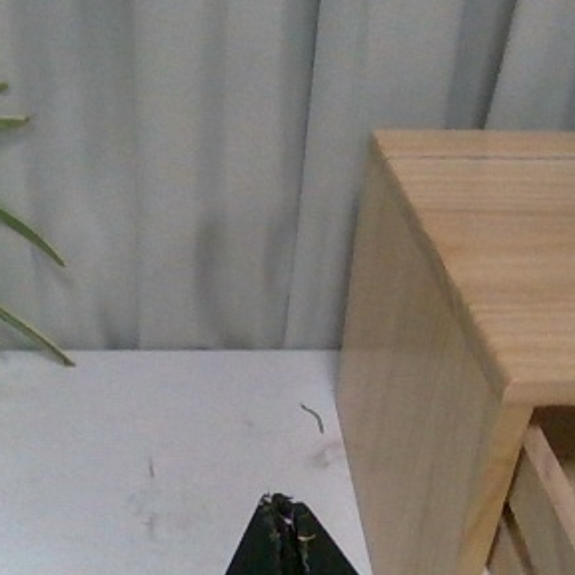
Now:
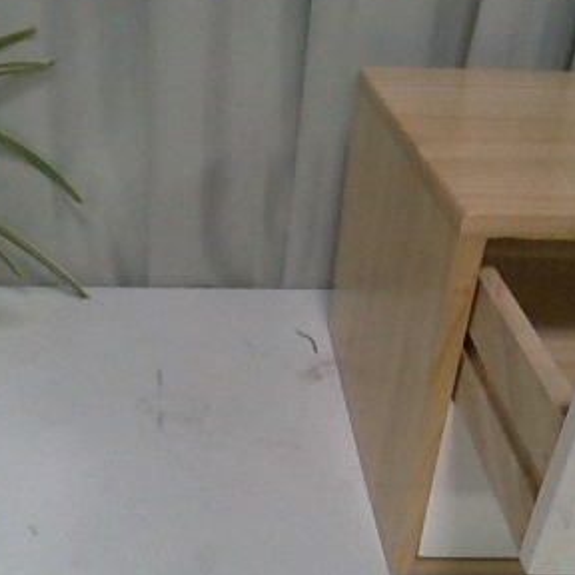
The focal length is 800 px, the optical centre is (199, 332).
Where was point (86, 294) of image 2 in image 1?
[71, 361]
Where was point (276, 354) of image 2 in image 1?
[278, 434]
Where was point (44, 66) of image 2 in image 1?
[19, 123]
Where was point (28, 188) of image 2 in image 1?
[5, 250]
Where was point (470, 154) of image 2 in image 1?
[506, 272]
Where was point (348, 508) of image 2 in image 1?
out of view
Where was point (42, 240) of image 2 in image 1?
[22, 303]
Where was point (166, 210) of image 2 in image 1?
[157, 270]
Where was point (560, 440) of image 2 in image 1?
out of view
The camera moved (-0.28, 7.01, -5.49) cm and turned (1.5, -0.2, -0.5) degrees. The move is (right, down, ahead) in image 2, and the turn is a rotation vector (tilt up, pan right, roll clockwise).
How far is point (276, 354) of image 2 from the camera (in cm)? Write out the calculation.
Match in image 1: (278, 434)
Lens distortion: small
Corrected for the turn = (278, 434) rotated by (-1.5, 0.2, 0.5) degrees = (280, 456)
Disparity in y = 456 − 354 = 102 px
Pixels from centre = 456 − 332 = 124 px
Depth = (focal length × move down − pixels from centre × move ahead) ÷ disparity = (800 × 7.01 − 124 × (-5.49)) ÷ 102 = (5608 − (-680.76)) ÷ 102 = 6288.76 ÷ 102 = 61.7 cm
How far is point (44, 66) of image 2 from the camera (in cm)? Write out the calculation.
Match in image 1: (19, 123)
Lens distortion: small
Corrected for the turn = (19, 123) rotated by (-1.5, 0.2, 0.5) degrees = (25, 144)
Disparity in y = 144 − 66 = 78 px
Pixels from centre = 144 − 332 = -188 px
Depth = (focal length × move down − pixels from centre × move ahead) ÷ disparity = (800 × 7.01 − (-188) × (-5.49)) ÷ 78 = (5608 − 1032.12) ÷ 78 = 4575.88 ÷ 78 = 58.7 cm
